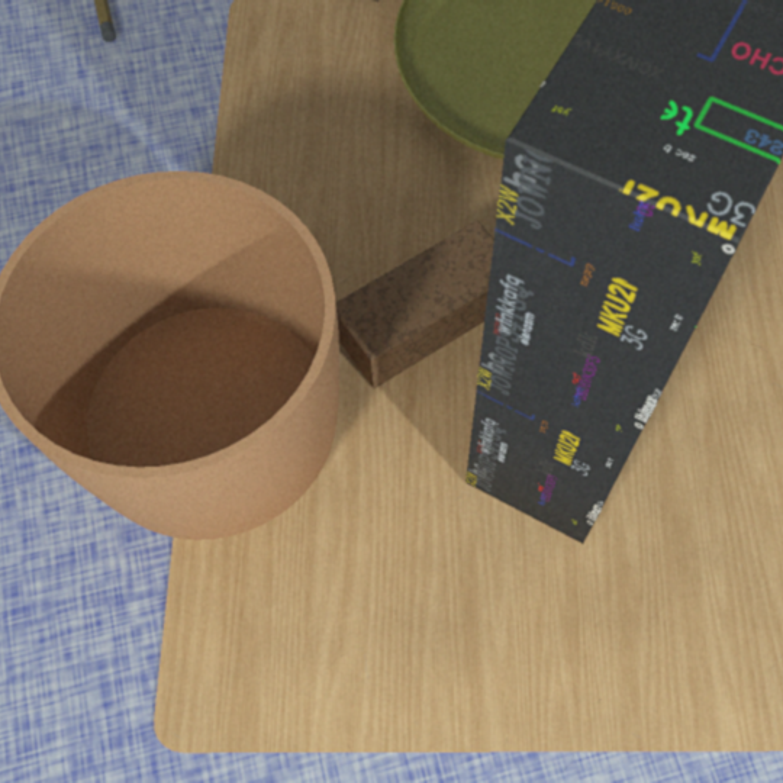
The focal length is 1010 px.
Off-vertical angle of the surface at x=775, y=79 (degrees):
90
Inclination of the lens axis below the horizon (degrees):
65
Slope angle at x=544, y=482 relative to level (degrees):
90
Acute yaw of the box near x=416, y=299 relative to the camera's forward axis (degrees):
60
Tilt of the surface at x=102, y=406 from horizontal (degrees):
0
